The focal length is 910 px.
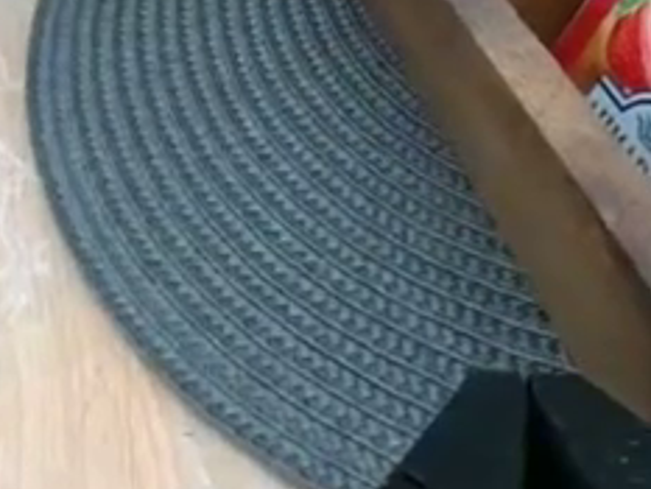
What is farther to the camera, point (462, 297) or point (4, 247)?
point (4, 247)

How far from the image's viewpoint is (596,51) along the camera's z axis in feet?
0.519

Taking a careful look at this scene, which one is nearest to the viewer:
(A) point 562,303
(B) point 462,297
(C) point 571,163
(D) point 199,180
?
(C) point 571,163

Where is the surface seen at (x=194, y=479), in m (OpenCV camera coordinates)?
(-0.022, 0.040, 0.160)

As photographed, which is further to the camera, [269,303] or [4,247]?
[4,247]

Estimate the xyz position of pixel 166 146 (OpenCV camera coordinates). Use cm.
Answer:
(-3.5, -2.2, 21.2)

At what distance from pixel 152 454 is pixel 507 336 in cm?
6.5

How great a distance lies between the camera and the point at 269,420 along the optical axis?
162 mm

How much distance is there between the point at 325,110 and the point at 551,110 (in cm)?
8.6

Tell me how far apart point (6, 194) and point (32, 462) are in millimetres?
70

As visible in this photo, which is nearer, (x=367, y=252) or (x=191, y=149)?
(x=367, y=252)

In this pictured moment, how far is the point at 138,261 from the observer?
192 millimetres

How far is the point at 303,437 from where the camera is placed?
15.9cm

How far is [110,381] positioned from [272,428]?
0.035 m

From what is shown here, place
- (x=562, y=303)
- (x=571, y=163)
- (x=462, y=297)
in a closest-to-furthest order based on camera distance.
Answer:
(x=571, y=163), (x=562, y=303), (x=462, y=297)

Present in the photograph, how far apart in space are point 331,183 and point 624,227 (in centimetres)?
8.8

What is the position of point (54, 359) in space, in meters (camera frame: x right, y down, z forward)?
(-0.051, 0.022, 0.183)

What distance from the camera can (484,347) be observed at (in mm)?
161

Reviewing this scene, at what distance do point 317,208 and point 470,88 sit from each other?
0.159ft

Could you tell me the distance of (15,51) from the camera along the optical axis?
248 millimetres

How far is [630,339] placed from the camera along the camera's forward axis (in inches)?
4.83

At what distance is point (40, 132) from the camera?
0.738 ft

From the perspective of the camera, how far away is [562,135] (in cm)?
12.5
